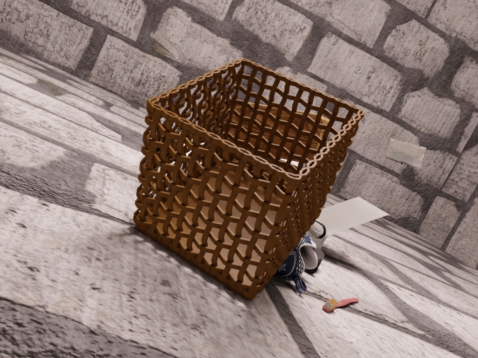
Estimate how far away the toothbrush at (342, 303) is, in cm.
80.7
